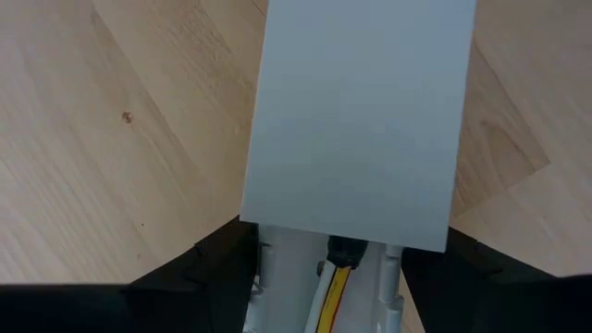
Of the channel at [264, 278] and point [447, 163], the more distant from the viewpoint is the channel at [264, 278].
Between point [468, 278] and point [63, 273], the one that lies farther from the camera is point [63, 273].
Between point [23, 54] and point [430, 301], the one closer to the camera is point [430, 301].
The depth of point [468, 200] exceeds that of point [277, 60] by 5.2 cm.
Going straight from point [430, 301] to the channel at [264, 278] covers 4.8 cm.
